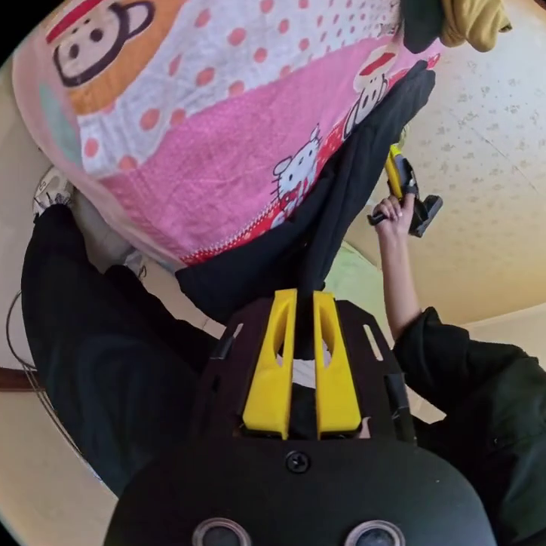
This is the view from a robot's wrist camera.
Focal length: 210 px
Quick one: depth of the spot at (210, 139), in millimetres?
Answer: ~145 mm.
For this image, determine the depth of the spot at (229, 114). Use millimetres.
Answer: ~137 mm.
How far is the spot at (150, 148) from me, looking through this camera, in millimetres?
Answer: ~115 mm.
